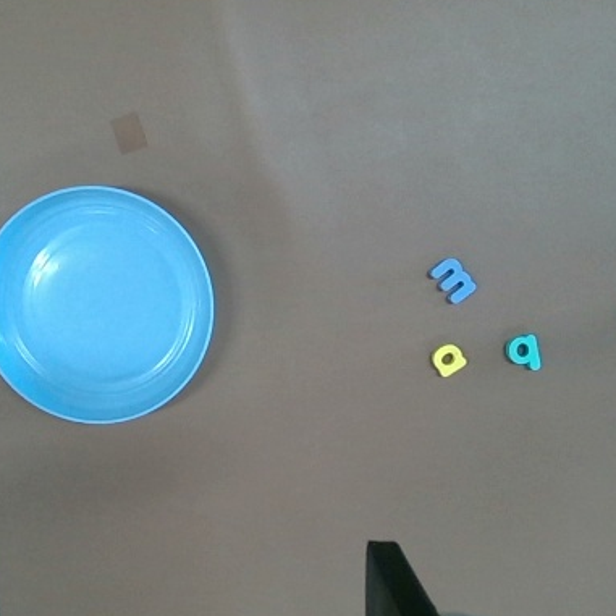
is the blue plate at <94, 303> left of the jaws Yes.
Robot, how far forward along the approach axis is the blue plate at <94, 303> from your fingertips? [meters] Approximately 0.377 m.
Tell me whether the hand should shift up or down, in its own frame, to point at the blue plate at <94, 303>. Up.
